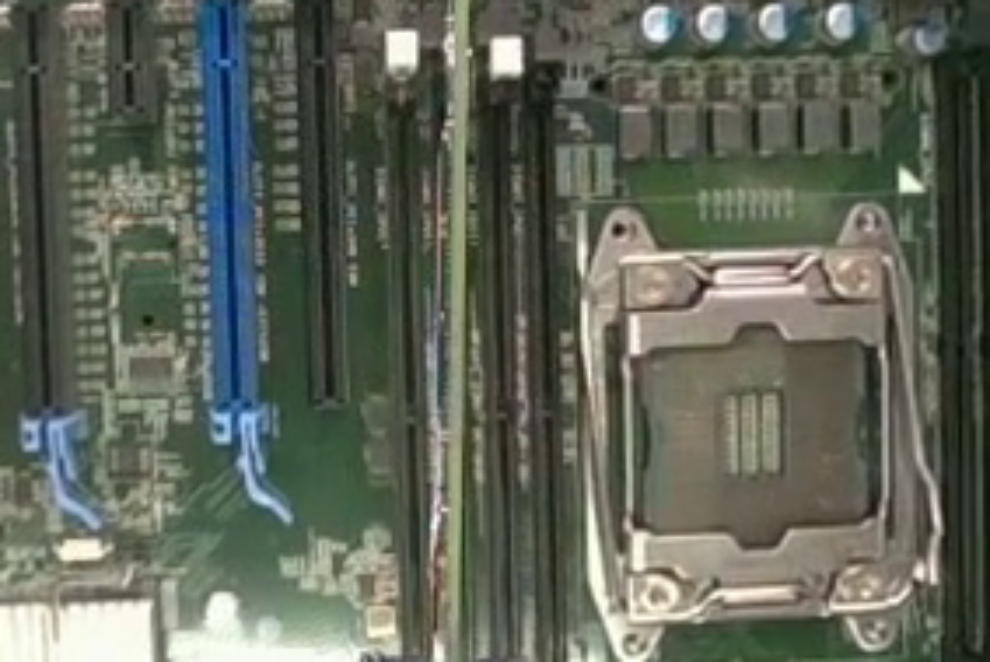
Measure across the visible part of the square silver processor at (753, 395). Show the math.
Physical span ≈ 8.3 cm
Endpoints: (750, 251), (758, 618)
Span in the image = √((758 - 750)² + (618 - 251)²) = 367 px
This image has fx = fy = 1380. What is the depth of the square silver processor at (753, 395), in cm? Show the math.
Depth = focal length · physical span / span in the image = 1380 · 8.3 / 367 = 31.2 cm
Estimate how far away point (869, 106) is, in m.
0.31
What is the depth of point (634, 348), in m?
0.31
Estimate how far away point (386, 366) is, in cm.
30.9
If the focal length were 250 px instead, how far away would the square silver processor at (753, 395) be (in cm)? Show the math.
Depth = focal length · physical span / span in the image = 250 · 8.3 / 367 = 5.7 cm
